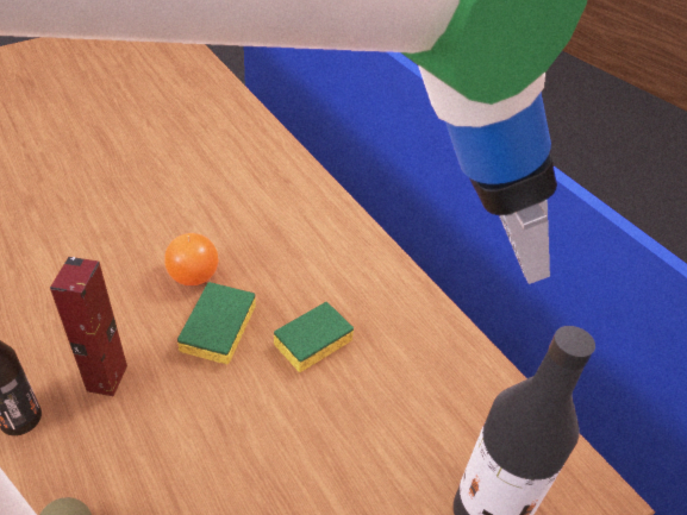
How far is it from the point at (431, 395) over to the box located at (89, 324), in inches? Roughly 16.5 in in a straight line.
Which is closer to where the photo was taken from, the sponge located at (217, 322) or the box located at (89, 324)? the box
How far away from the viewer does the bottle located at (1, 381) sit, in inches? Looks like 27.2 in.
How far into the scene is the point at (476, 488), counting from the camera, in inches? Maybe 26.4 in.
Tell me the distance between the camera and the point at (25, 326). I need it in inches. I'd estimate 34.4 in.
Which is nearest the camera out of the point at (344, 494) and the point at (179, 117)? The point at (344, 494) is the nearer one.
How far into the scene is the point at (102, 378), counting from the camera, in inches? 30.8 in from the camera.
The point at (431, 395) vs the point at (5, 360): how much deeper into the scene is the first, in inches? Around 6.3 in, I think.
